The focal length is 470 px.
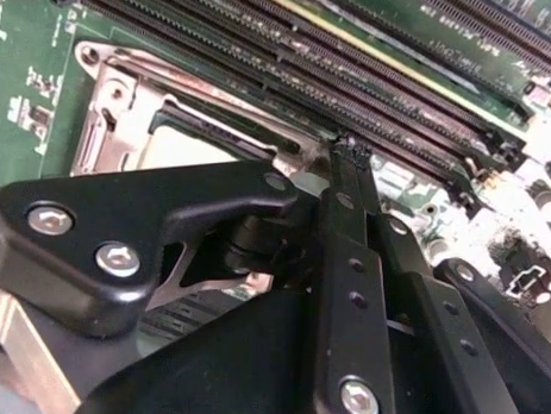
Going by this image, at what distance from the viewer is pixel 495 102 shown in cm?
13.2

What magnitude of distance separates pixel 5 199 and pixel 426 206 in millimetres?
134

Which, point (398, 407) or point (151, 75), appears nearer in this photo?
point (398, 407)

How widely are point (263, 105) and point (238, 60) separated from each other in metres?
0.017

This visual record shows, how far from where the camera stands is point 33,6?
14.6 centimetres

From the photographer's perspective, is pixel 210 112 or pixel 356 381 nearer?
pixel 356 381

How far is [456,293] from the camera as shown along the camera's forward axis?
0.097 meters

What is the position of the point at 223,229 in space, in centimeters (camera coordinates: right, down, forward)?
(-1.2, 0.5, 10.8)

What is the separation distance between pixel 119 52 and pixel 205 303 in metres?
0.106

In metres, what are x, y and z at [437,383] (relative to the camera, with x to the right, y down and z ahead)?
(0.027, 0.029, 0.076)

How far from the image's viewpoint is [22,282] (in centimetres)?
7.1

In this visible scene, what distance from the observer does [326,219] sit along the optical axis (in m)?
0.108

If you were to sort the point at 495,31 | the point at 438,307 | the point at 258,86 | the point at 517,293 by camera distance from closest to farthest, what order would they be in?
the point at 438,307
the point at 495,31
the point at 258,86
the point at 517,293

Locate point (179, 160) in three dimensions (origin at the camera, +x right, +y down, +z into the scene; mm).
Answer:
(-32, -16, 160)

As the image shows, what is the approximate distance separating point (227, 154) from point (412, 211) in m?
0.069

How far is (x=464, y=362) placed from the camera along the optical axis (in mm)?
77

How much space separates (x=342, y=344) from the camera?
0.071 m

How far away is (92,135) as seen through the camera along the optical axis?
0.160 m

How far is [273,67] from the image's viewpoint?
144mm

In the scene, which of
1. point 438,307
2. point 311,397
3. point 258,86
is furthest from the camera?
point 258,86

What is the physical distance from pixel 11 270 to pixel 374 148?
0.116m

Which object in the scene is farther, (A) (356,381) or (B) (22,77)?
(B) (22,77)

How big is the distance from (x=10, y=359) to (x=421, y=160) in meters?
0.124
